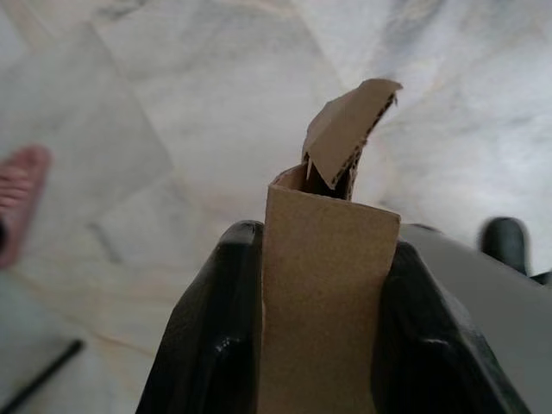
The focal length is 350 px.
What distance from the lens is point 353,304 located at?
77mm

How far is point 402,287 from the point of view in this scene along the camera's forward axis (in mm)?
69

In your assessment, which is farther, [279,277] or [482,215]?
[482,215]

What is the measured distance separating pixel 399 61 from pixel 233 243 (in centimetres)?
62.1

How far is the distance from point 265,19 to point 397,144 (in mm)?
326

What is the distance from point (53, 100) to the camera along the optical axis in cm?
75.9

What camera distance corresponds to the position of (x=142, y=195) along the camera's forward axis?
0.685 metres

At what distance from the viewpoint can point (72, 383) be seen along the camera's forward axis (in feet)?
2.768

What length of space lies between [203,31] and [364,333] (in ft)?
2.238

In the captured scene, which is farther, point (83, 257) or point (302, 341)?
point (83, 257)

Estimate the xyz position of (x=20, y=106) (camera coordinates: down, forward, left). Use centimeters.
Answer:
(-22.6, 79.7, 59.0)

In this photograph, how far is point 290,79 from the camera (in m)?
0.623

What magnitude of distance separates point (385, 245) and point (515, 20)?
704 millimetres

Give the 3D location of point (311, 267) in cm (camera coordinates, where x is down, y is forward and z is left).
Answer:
(1.4, 7.7, -0.7)

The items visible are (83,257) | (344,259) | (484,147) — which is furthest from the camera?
(83,257)

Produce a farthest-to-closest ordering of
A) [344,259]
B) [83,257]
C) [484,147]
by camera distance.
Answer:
[83,257] → [484,147] → [344,259]

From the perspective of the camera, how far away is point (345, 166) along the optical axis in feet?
0.294

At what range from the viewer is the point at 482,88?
1.920 feet

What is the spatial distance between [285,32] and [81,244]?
2.073 ft

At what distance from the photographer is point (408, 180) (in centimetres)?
59.9

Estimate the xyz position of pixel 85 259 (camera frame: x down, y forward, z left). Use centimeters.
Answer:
(12.5, 80.1, 44.2)
